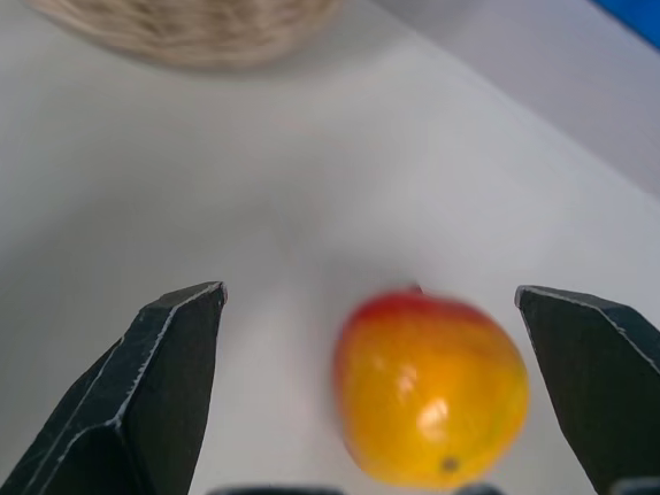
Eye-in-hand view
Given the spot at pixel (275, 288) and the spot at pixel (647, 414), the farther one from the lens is the spot at pixel (275, 288).
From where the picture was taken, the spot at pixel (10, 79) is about 8 inches away.
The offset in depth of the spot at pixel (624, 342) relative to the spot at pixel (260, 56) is -7 inches.
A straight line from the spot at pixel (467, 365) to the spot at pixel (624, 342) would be 3 inches long.
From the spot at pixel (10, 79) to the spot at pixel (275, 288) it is 6 inches.
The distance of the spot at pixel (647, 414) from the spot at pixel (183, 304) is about 3 inches.
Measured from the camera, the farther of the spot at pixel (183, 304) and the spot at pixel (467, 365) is the spot at pixel (467, 365).
